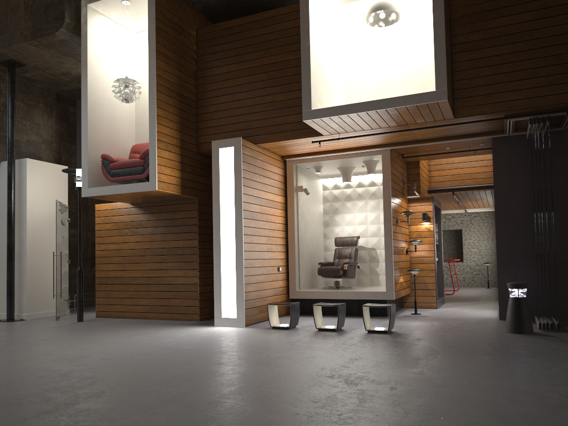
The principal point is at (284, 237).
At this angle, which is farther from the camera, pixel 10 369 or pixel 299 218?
pixel 299 218

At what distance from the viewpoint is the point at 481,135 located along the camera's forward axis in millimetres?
8005

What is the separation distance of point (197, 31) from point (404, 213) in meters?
5.07

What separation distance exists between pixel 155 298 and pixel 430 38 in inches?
261

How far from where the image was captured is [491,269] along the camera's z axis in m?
16.8

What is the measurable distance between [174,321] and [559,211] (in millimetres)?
6694

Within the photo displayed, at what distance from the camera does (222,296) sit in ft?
26.4

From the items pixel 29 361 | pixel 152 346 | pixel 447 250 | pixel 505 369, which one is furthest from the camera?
pixel 447 250

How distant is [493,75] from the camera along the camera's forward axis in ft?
22.8

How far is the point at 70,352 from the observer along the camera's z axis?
5945 mm

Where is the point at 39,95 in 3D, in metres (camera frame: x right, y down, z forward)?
(-5.48, -3.19, 11.00)

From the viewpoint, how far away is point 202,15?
9.28m

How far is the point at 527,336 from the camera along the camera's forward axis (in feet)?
21.0

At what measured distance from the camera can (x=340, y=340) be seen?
6410mm

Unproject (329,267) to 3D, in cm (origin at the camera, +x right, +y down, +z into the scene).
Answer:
(92, 60, 983)

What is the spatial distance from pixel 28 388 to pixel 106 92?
620 centimetres

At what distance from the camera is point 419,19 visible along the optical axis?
8170 millimetres

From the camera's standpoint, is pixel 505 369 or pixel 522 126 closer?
pixel 505 369

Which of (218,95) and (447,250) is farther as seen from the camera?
(447,250)

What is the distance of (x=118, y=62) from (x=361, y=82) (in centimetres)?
456

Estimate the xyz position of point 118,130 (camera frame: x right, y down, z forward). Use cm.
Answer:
(-309, -200, 917)

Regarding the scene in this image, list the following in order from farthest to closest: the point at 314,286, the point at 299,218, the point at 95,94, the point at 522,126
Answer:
the point at 314,286, the point at 299,218, the point at 95,94, the point at 522,126

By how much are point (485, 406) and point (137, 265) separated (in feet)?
24.0
